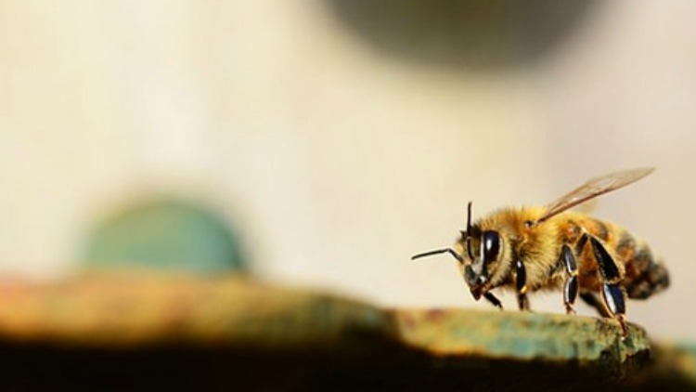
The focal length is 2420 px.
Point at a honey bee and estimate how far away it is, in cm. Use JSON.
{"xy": [560, 253], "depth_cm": 14.5}
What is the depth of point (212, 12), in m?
0.175
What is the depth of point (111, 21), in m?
0.175
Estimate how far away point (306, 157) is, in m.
0.174
